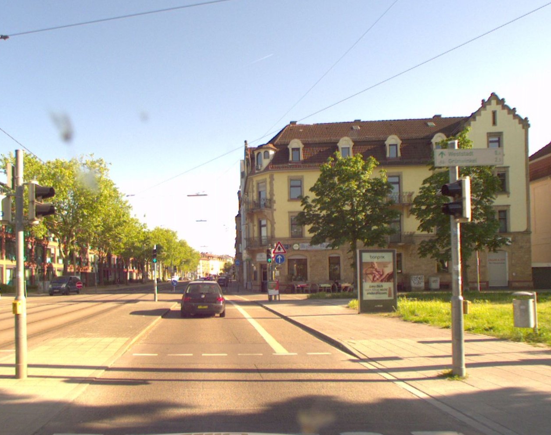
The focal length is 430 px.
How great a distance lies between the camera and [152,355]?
797 centimetres

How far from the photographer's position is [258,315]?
667 inches

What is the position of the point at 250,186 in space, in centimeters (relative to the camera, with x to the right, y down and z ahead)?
(-306, -316, 4613)

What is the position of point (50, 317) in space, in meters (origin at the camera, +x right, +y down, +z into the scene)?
(-9.04, 3.90, 15.51)

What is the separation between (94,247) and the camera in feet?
219

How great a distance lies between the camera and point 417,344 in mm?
9161

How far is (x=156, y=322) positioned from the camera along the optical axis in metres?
13.5

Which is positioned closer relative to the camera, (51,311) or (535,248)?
(51,311)

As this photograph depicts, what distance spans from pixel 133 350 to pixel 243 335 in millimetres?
3404

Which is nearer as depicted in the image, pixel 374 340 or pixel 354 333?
pixel 374 340

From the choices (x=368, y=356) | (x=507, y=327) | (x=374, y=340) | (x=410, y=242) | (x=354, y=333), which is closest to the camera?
(x=368, y=356)

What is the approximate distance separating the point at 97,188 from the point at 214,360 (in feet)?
149

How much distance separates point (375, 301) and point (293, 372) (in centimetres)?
995

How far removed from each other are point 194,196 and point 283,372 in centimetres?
2835

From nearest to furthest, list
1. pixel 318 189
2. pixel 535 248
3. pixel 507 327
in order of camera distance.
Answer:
1. pixel 507 327
2. pixel 318 189
3. pixel 535 248

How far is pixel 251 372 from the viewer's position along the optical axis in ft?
22.2

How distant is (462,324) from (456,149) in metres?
7.02

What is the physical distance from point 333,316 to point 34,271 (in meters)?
50.3

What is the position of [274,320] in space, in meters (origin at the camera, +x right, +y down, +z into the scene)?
(-0.12, 3.58, 14.76)

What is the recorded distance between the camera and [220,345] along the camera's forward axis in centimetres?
930

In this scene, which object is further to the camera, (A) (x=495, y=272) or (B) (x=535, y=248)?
(B) (x=535, y=248)

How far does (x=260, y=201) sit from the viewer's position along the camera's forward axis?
4275 centimetres

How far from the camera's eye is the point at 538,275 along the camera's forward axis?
139ft
